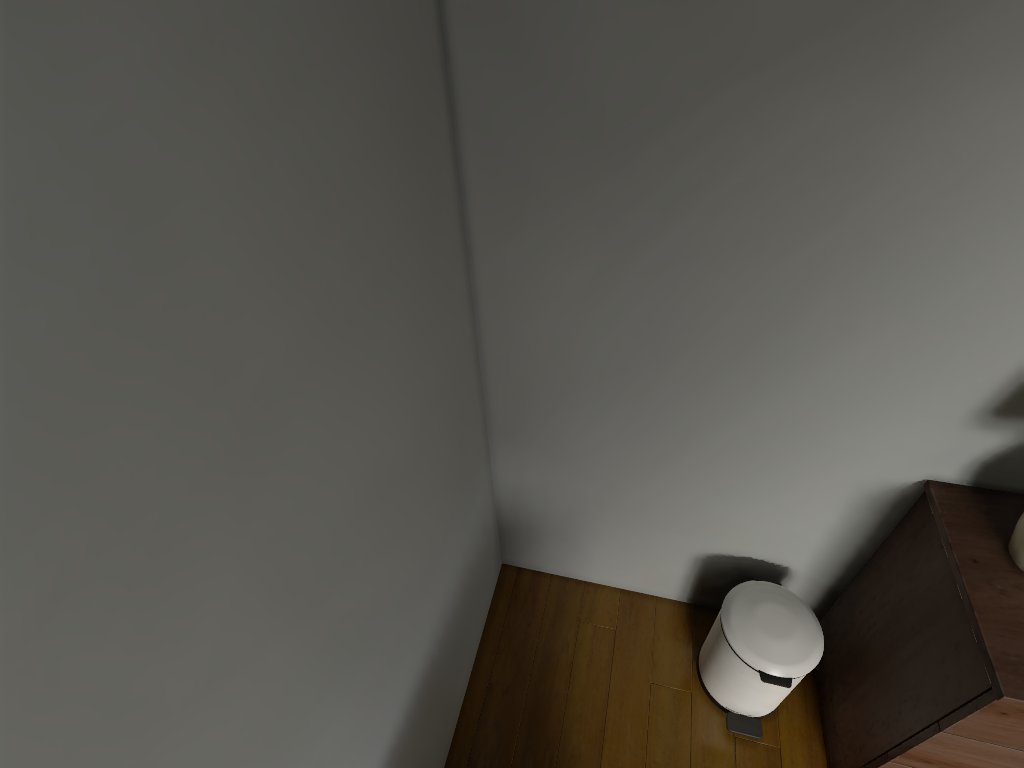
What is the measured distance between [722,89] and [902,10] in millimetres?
220

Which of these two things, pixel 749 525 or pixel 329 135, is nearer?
pixel 329 135

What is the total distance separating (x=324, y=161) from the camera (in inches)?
23.43

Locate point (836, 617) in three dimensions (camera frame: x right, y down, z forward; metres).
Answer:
(0.944, 0.679, 1.601)

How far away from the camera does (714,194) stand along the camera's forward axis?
0.911 m

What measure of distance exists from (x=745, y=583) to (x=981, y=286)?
0.941m

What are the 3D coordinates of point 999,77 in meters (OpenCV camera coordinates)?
(0.638, -0.401, 0.720)

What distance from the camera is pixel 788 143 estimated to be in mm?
833

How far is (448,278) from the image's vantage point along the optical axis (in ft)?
3.361

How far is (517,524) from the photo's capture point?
5.813 feet

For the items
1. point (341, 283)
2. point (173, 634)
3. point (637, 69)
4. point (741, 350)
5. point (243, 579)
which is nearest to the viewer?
point (173, 634)

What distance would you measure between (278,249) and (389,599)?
65.8 centimetres

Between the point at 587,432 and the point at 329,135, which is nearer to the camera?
the point at 329,135

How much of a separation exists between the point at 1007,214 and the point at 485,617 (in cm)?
165.4

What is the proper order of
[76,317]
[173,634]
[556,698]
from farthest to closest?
[556,698] > [173,634] > [76,317]

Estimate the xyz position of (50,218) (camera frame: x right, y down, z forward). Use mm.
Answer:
(-279, -100, 332)

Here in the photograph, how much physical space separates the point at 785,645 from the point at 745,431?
1.884 feet

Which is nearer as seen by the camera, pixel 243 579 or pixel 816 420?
pixel 243 579

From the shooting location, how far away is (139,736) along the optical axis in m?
0.455

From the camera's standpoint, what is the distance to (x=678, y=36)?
775 millimetres

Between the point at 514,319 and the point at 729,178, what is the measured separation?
1.644 ft

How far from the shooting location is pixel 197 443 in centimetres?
47.3

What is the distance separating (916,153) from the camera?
80.1cm
